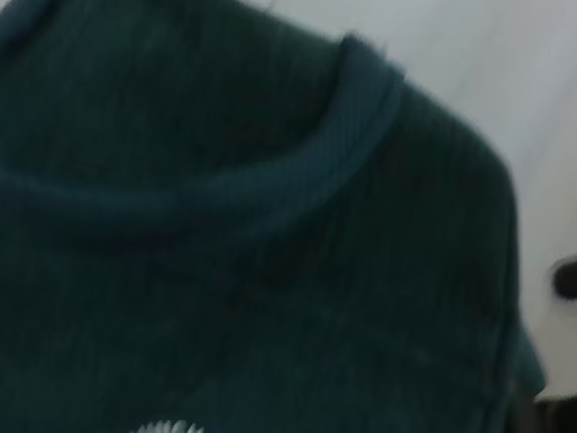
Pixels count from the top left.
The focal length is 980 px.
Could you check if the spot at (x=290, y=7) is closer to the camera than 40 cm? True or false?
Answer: false
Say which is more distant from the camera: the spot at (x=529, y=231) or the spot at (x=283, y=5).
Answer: the spot at (x=529, y=231)
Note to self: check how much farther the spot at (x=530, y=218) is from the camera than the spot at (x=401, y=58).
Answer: roughly 48.5 cm
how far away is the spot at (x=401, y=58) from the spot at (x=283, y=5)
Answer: roughly 21.5 cm
